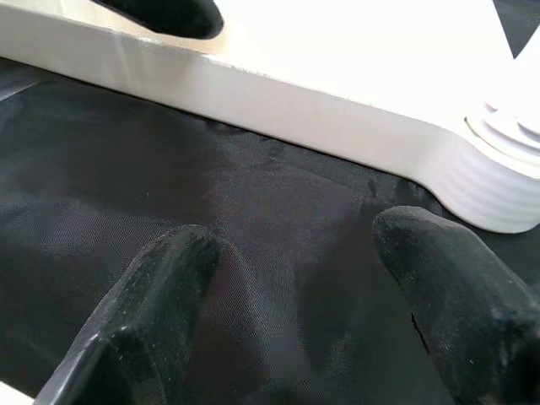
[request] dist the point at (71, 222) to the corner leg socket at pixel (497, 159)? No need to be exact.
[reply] 171 mm
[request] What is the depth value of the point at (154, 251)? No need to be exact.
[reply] Close to 79 mm.
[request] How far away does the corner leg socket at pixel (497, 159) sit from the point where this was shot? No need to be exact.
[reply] Its depth is about 129 mm.
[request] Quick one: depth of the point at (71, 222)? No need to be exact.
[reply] Maybe 142 mm.
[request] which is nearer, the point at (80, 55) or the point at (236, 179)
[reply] Should be the point at (236, 179).
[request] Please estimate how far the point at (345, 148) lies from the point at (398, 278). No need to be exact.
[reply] About 97 mm.
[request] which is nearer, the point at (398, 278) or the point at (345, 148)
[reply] The point at (398, 278), it seems.
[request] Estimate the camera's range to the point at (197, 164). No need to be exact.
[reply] I'd say 172 mm.
